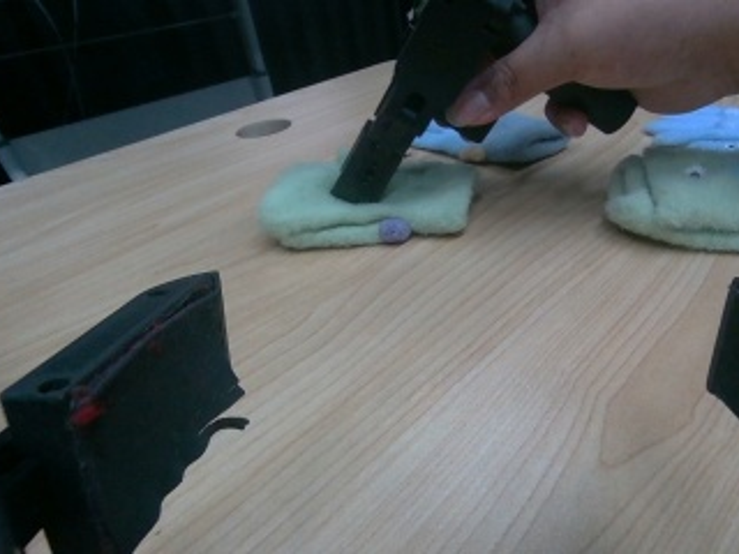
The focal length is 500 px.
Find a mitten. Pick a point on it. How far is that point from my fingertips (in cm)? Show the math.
Where the fingertips would meet: at (465, 310), depth ≈ 11.4 cm
Mitten: at (366, 206), depth ≈ 25.9 cm
Forward = object depth − fingertip depth = 25.9 − 11.4 = 14.5 cm
Right of the fingertips ≈ -3.9 cm
Down from the fingertips ≈ -4.4 cm
Straight-line distance = √(forward² + right² + down²) = √(14.5² + (-3.9)² + (-4.4)²) = 15.6 cm
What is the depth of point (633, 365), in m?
0.174
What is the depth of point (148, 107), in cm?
115.1
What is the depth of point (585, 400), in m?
0.164
